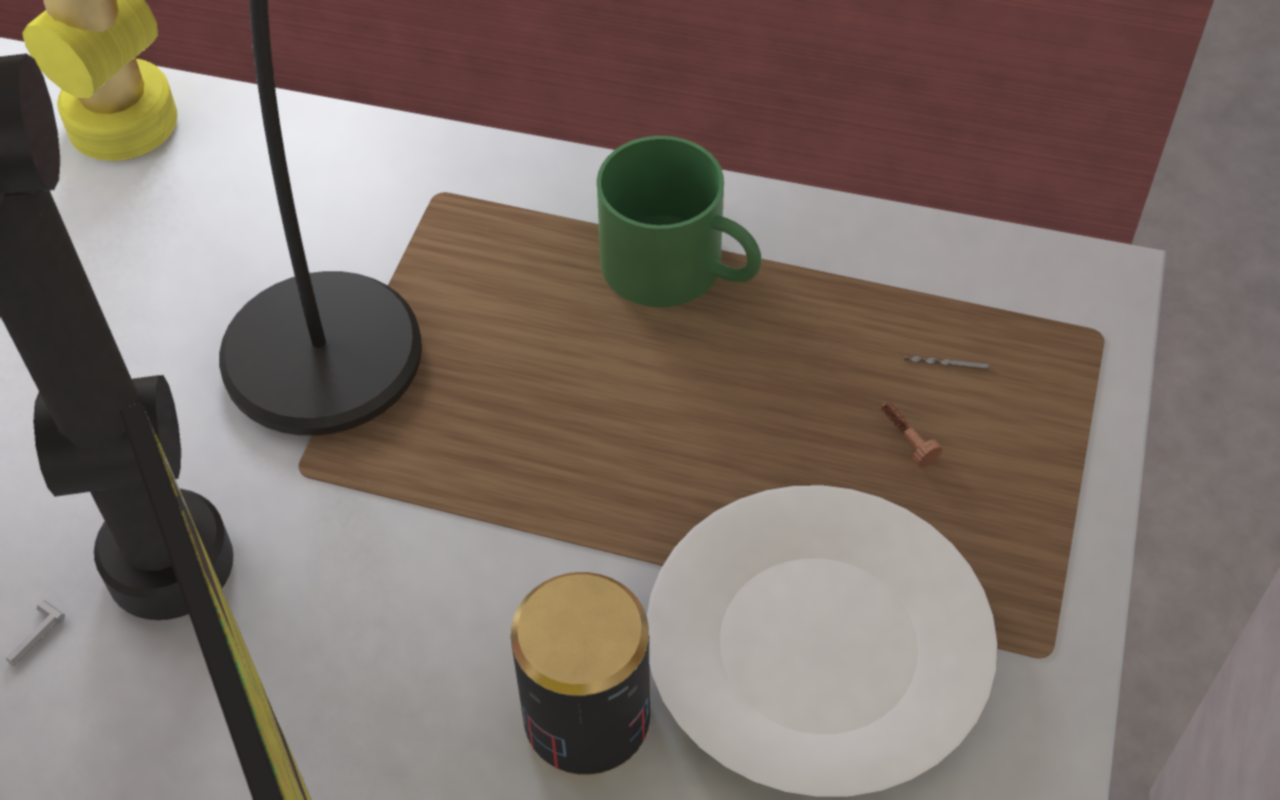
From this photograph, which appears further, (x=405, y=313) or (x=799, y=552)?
(x=405, y=313)

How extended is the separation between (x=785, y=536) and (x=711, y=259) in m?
0.216

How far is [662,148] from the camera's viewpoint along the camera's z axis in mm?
1145

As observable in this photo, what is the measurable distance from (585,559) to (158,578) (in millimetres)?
258

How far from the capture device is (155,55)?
5.447 feet

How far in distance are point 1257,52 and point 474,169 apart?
5.744ft

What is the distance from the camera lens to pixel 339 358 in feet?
3.634

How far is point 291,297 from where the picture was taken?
114.0 centimetres

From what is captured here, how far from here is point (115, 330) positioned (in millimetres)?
1149

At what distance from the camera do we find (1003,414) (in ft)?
3.596

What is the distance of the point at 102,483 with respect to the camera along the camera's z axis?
905 millimetres

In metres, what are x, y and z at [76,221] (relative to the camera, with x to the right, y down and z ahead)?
(-0.411, -0.130, 1.211)

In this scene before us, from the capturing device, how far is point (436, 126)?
4.150 ft

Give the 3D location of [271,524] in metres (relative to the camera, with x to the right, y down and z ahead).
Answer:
(-0.234, 0.079, 1.053)

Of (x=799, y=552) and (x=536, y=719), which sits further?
(x=799, y=552)

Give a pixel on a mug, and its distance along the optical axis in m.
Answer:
(666,197), 1.184 m

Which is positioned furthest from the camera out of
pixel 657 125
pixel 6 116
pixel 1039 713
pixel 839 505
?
pixel 657 125

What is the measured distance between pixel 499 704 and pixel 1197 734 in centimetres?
95.1
